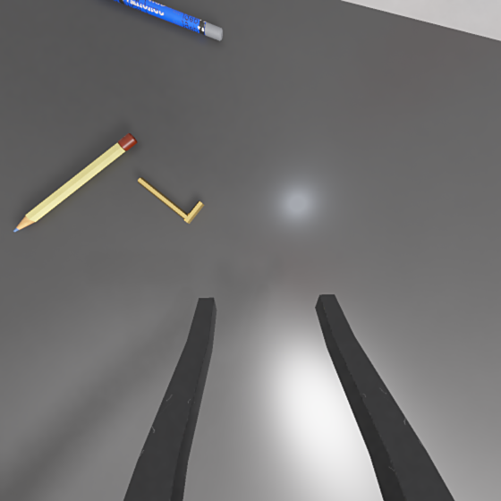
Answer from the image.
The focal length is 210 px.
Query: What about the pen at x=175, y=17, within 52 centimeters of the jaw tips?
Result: yes
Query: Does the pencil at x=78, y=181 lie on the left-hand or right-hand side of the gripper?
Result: left
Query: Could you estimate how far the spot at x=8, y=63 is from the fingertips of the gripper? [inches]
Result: about 11.4 inches
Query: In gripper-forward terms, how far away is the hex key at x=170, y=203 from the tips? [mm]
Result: about 99 millimeters
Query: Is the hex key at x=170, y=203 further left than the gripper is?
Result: yes
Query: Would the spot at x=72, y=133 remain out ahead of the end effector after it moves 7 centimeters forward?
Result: yes
